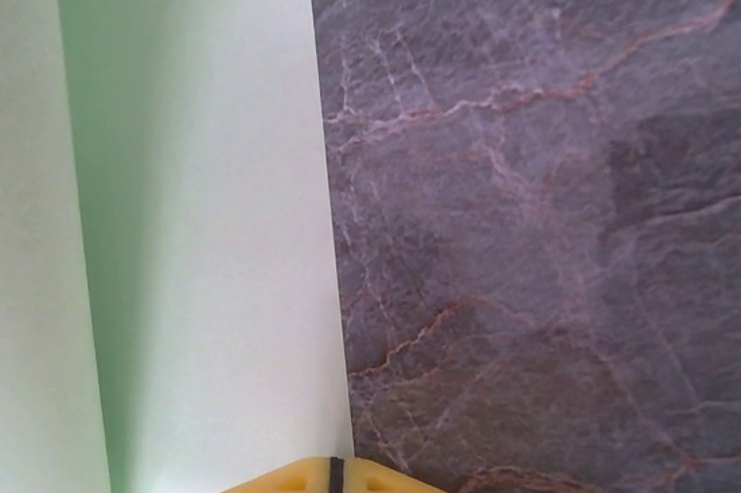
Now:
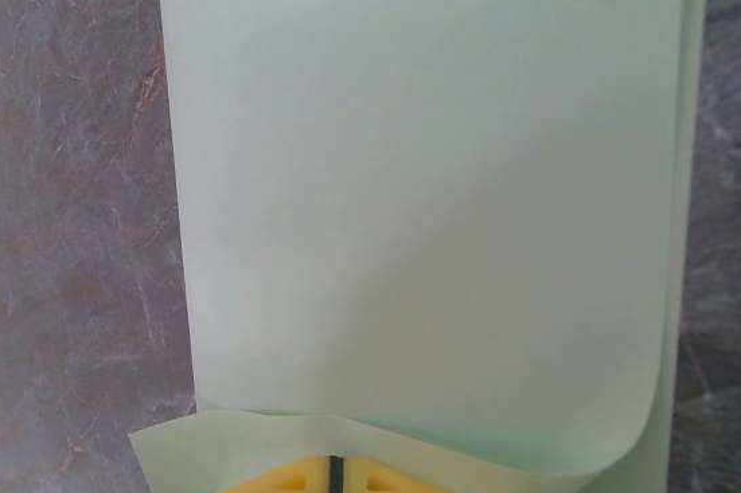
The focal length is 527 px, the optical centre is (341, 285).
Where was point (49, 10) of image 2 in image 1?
out of view
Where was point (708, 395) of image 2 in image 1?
out of view
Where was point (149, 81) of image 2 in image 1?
out of view
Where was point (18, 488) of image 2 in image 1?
out of view
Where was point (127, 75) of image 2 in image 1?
out of view
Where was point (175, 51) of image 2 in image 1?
out of view
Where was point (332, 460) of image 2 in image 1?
on the gripper
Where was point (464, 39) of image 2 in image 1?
out of view
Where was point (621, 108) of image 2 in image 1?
out of view
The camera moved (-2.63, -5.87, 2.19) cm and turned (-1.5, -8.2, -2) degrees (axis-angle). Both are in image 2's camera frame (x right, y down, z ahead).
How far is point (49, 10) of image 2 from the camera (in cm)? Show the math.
Match in image 1: out of view, so can't triangulate
Depth ~ 15.1 cm
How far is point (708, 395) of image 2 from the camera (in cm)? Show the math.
Match in image 1: out of view, so can't triangulate
Depth ~ 5.6 cm
